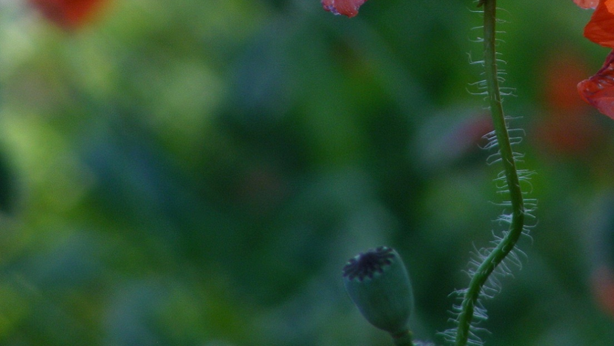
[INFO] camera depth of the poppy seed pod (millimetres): 259
